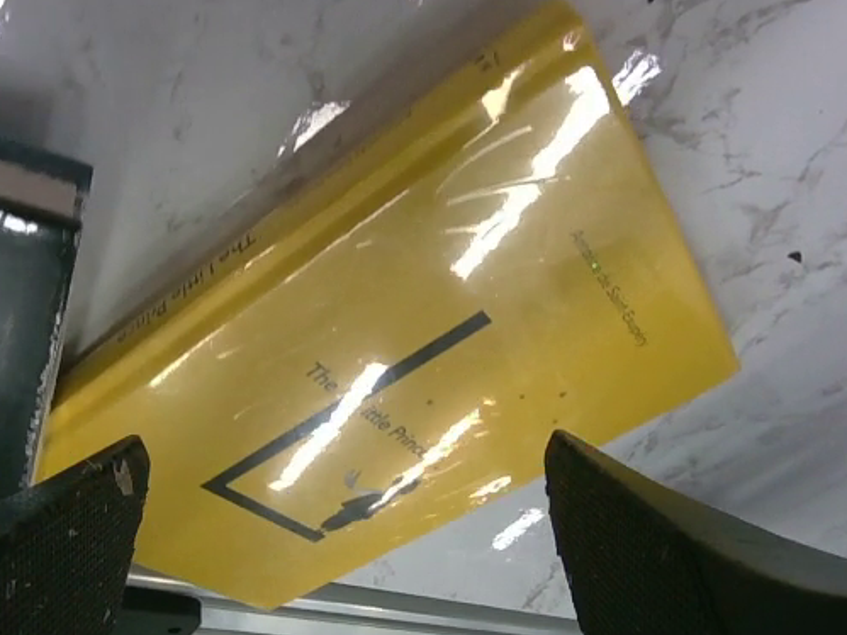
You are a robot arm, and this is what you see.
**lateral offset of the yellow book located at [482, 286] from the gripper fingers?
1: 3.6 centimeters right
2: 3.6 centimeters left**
1

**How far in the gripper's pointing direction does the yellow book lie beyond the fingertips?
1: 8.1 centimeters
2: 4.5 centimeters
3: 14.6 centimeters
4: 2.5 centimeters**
2

